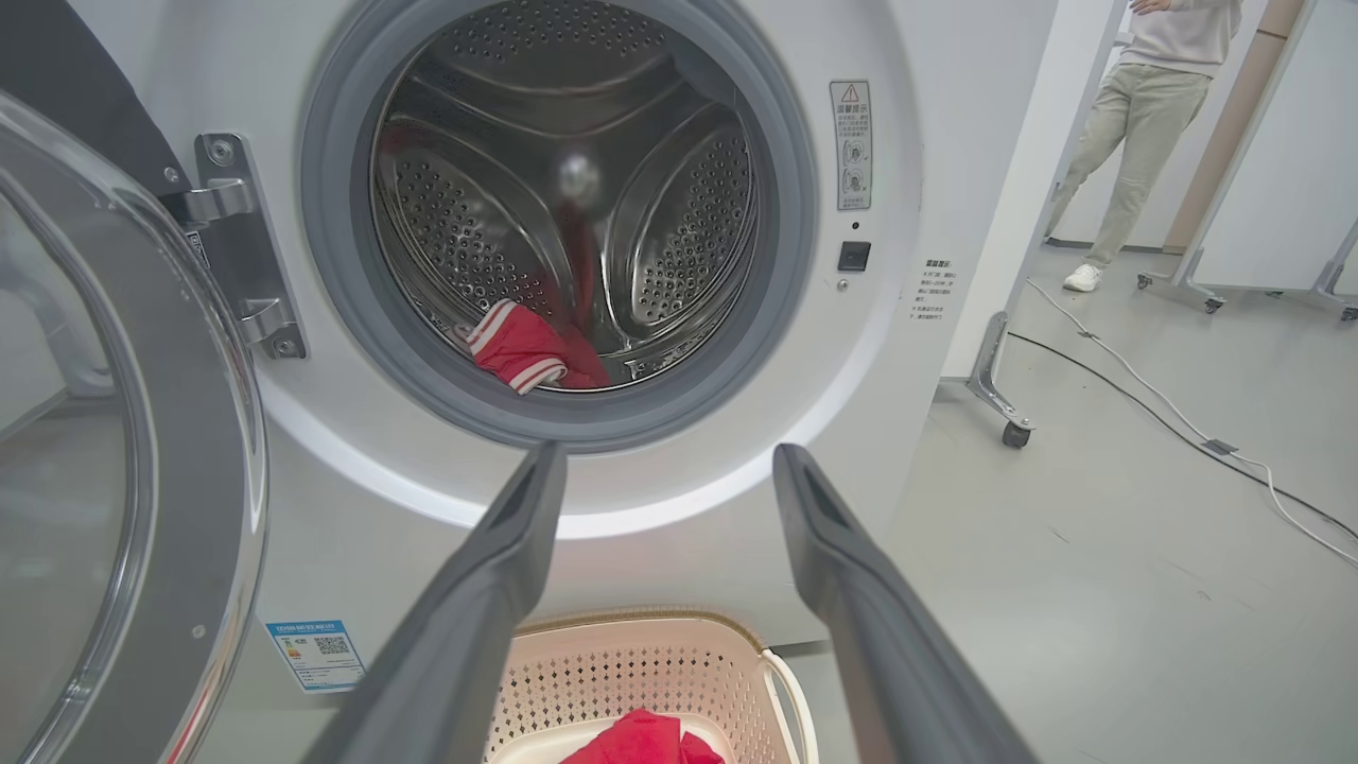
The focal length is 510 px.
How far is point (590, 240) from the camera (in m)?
0.649
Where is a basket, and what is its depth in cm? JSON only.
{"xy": [676, 664], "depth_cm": 48.3}
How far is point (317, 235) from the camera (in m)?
0.302
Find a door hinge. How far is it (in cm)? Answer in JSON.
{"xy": [219, 210], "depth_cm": 26.3}
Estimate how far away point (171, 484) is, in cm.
22.5
